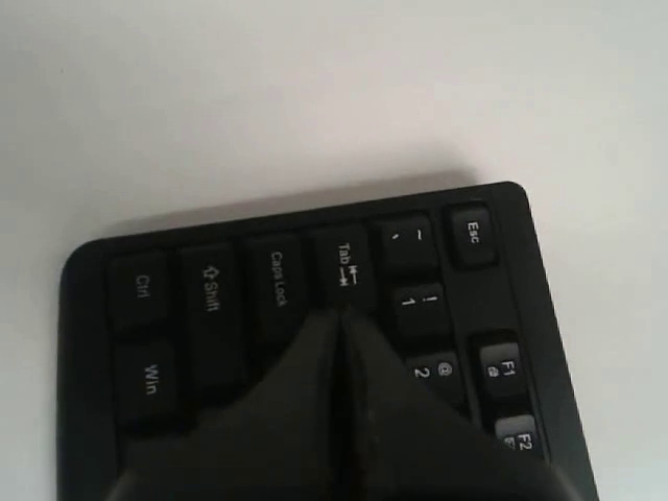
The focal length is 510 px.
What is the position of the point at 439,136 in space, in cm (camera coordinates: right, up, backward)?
(3.6, 3.2, -17.4)

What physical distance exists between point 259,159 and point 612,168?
11.9 centimetres

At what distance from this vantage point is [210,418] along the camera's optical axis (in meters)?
0.137

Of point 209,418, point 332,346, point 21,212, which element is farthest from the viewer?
point 21,212

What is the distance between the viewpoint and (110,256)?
0.483 feet

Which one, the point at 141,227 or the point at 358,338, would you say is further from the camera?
the point at 141,227

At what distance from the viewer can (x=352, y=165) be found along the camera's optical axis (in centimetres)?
17.0

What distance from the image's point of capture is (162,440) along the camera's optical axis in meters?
0.136

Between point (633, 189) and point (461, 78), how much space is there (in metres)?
0.068

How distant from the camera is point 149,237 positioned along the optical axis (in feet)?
0.490

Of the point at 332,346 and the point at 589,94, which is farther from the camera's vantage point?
the point at 589,94

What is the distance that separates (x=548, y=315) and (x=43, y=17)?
0.606ft

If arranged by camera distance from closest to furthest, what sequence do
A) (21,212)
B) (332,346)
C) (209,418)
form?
1. (332,346)
2. (209,418)
3. (21,212)

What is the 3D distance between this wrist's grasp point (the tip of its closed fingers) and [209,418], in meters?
0.042

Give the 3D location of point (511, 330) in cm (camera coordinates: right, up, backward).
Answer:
(5.0, -2.8, -14.5)

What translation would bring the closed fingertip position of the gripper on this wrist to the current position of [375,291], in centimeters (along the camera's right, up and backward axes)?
(1.0, 1.6, -2.4)

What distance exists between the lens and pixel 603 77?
0.596 ft

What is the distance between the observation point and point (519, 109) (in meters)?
0.177

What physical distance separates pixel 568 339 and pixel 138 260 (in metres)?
0.133

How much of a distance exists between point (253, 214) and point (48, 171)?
0.213 ft

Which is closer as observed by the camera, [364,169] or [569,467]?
[569,467]

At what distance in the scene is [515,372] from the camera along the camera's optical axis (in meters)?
0.142

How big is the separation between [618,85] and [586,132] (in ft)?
0.072

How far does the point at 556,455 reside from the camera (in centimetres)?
13.9

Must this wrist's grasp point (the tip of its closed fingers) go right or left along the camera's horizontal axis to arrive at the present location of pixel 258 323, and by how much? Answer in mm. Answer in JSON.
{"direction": "left", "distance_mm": 22}

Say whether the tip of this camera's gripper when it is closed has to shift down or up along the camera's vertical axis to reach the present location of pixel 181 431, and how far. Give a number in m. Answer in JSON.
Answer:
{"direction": "down", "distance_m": 0.020}

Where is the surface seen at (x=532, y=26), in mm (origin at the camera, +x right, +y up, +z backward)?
(71, 72, -183)
